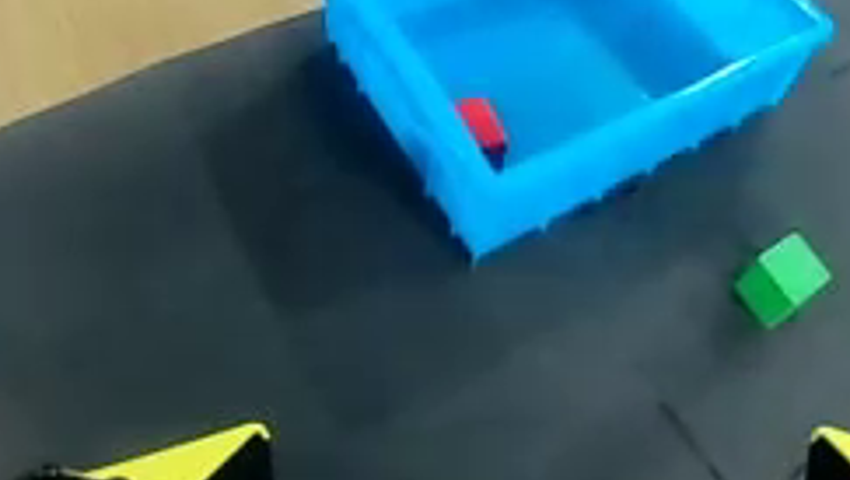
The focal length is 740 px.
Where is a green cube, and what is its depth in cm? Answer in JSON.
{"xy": [788, 275], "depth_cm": 32.7}
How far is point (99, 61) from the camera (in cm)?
124.1
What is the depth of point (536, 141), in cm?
37.9
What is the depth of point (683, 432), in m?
0.304
